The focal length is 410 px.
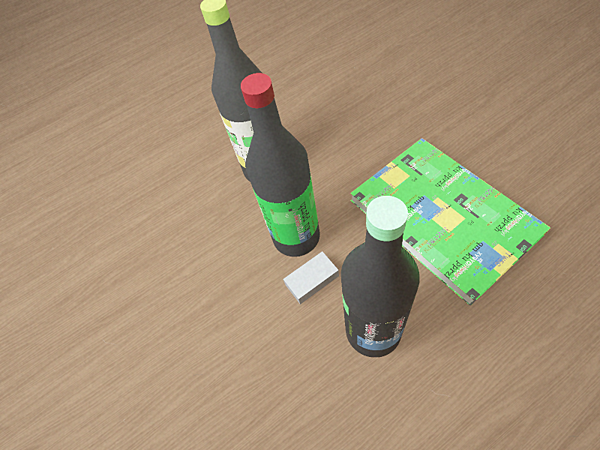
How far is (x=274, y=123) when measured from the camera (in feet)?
1.387

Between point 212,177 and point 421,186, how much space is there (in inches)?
14.12

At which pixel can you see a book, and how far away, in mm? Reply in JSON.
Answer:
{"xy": [454, 219], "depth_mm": 605}

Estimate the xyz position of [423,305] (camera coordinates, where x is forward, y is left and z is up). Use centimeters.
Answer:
(56.8, -17.2, -11.2)

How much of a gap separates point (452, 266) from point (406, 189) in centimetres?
14.3

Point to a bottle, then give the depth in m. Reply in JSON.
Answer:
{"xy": [379, 281], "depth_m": 0.359}

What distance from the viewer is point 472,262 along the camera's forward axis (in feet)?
1.861

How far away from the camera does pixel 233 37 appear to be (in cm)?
50.1

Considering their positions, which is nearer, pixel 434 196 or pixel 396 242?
pixel 396 242

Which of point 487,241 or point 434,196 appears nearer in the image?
point 487,241

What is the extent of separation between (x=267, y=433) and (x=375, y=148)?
478 mm

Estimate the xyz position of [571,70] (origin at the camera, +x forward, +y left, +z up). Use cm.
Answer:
(75.7, -50.4, 28.7)

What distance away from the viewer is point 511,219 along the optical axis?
59.4 centimetres

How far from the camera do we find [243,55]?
52.8cm

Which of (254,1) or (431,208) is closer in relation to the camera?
(431,208)

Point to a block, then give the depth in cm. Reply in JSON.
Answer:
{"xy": [311, 277], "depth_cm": 58.5}

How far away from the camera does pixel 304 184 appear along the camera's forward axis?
496mm

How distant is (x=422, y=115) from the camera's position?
0.745m

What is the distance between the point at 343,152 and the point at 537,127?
33.3 cm

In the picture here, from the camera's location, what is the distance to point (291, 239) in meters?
0.582
